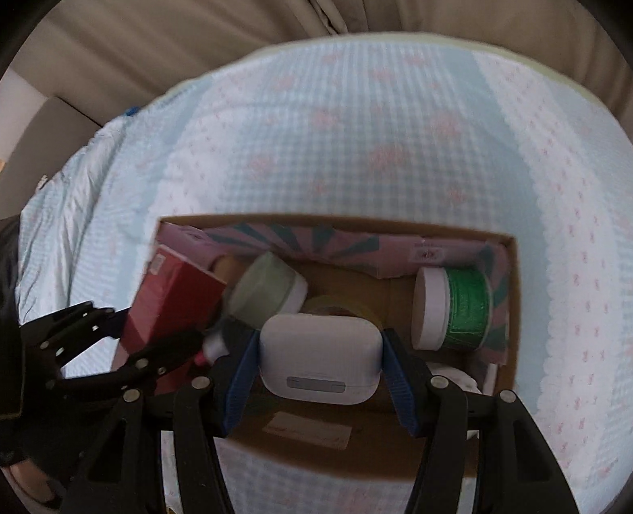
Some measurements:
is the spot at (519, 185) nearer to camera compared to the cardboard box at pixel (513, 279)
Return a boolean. false
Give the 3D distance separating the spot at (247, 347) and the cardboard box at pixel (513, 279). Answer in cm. They're about 15.6 cm apart.
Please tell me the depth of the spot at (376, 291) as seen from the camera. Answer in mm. Close to 216 mm.
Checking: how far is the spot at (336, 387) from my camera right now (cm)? The depth is 10.1 cm.
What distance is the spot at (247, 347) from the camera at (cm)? Maybe 9.5 cm.
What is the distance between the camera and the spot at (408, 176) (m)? 0.247 m, roughly.
